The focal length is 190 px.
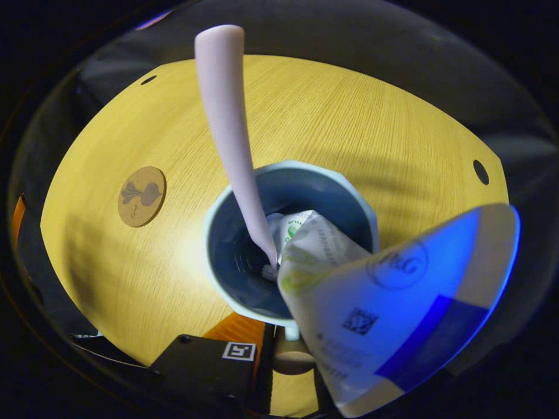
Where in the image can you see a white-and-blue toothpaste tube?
(413, 302)

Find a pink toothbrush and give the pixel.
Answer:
[226,116]

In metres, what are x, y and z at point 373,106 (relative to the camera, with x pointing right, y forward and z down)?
(0.137, 0.213, -0.178)

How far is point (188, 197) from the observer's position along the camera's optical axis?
0.605ft

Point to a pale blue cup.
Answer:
(220, 273)

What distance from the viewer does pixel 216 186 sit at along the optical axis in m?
0.186

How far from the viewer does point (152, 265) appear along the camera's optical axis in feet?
0.544

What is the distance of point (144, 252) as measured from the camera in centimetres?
17.0

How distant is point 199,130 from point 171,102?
132mm

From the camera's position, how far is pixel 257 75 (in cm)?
24.0

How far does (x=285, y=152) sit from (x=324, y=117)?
0.082 m

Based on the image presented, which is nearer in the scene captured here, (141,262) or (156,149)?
(141,262)

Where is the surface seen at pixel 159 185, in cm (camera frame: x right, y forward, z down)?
(-14.3, 18.7, -3.2)

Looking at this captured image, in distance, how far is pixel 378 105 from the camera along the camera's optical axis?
0.701 feet

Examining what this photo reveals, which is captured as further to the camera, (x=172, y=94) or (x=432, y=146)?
(x=172, y=94)

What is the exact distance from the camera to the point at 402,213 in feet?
0.552

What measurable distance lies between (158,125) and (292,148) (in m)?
0.223

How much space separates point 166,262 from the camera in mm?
167

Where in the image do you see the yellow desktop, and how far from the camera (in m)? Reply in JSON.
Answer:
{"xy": [372, 128], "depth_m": 0.200}

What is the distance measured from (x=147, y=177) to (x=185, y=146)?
0.068 m

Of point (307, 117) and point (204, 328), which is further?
point (307, 117)
